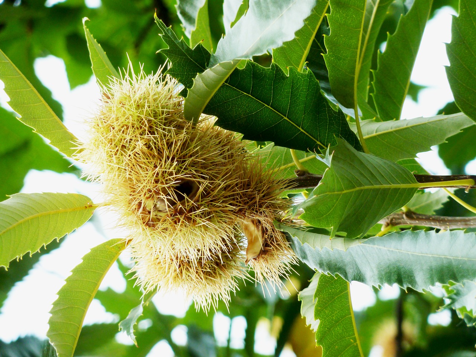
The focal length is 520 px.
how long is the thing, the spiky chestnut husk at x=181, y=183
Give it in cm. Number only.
11.6
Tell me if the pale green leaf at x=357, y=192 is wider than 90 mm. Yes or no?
No
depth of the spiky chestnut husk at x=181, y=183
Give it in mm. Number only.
232
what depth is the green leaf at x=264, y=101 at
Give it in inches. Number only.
8.8
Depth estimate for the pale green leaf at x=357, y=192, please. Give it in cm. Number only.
20.0
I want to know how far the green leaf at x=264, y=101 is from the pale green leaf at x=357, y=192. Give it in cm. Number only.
5.7
